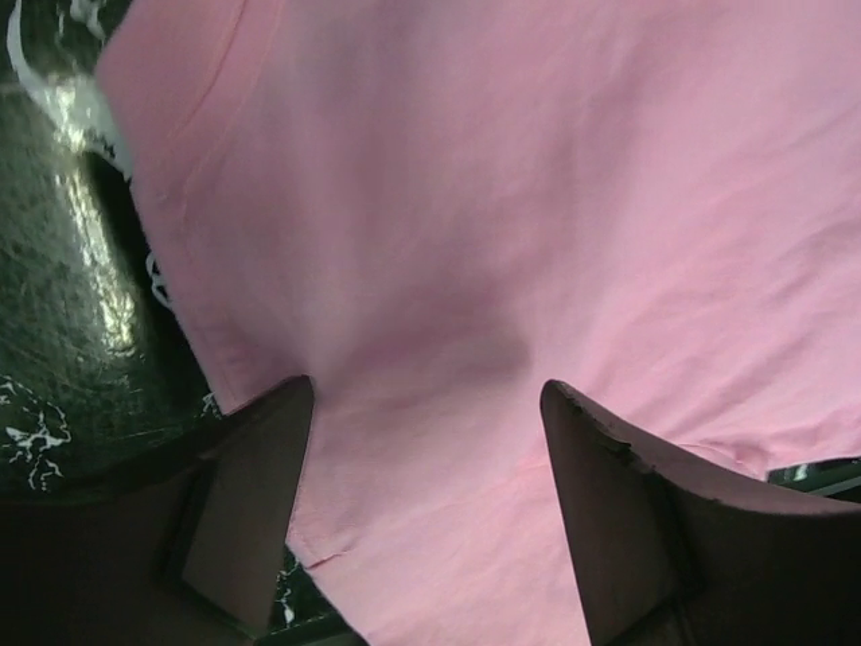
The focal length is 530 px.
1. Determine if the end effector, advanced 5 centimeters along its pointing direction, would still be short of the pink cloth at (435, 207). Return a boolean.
False
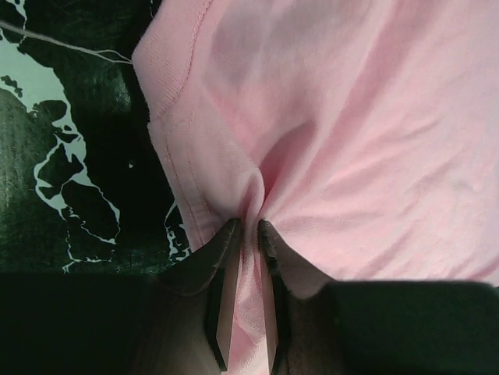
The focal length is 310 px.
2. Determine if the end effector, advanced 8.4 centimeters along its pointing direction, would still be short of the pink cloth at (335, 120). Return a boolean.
False
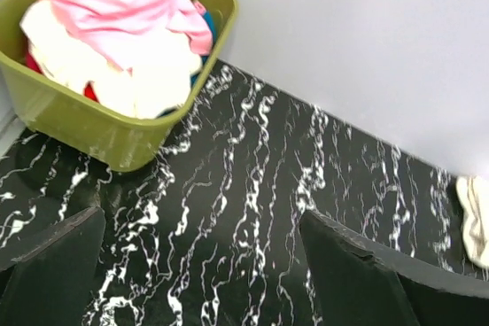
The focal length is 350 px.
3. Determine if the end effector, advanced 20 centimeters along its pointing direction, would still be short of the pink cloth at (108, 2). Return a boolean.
True
